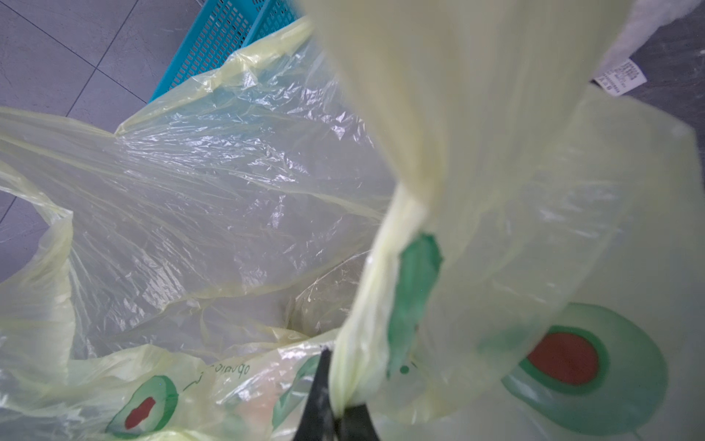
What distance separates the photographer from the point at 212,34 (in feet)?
1.73

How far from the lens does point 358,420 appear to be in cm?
6.1

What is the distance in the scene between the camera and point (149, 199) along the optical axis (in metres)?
0.15

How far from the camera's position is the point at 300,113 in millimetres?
141

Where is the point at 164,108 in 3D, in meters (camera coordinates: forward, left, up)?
(0.135, 0.096, 0.058)

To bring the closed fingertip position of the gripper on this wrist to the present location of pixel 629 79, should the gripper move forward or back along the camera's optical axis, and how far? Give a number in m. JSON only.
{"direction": "forward", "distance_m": 0.095}

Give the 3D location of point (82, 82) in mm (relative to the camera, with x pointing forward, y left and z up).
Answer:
(473, 493, 248)

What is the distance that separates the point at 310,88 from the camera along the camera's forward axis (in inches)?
4.89

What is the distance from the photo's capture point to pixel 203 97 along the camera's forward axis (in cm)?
13.1

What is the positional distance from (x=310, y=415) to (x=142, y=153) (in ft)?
0.52

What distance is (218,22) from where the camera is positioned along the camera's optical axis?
20.79 inches

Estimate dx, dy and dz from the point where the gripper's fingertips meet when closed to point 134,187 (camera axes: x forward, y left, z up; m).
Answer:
(0.053, 0.124, 0.069)

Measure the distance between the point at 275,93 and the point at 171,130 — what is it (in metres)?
0.06

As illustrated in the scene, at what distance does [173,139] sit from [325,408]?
149 mm

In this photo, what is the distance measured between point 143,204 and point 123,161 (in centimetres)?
2.5

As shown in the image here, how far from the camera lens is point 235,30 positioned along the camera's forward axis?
556 mm

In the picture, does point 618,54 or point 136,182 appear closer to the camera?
point 136,182

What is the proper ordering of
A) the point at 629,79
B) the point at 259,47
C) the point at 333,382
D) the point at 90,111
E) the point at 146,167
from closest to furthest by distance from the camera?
1. the point at 333,382
2. the point at 259,47
3. the point at 146,167
4. the point at 629,79
5. the point at 90,111

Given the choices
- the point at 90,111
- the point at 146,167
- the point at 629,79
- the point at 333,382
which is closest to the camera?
the point at 333,382

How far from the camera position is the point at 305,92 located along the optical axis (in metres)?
0.13

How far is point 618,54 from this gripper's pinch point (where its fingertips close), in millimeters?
293

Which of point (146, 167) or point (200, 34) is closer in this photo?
point (146, 167)

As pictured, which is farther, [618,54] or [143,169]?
[618,54]

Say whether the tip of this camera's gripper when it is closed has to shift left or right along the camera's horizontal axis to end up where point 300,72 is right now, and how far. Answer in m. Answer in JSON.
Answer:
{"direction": "left", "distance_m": 0.019}

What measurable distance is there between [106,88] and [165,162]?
557 millimetres

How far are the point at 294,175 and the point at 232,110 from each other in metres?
0.05

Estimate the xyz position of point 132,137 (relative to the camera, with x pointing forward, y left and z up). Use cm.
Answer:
(14.3, 12.0, 4.5)
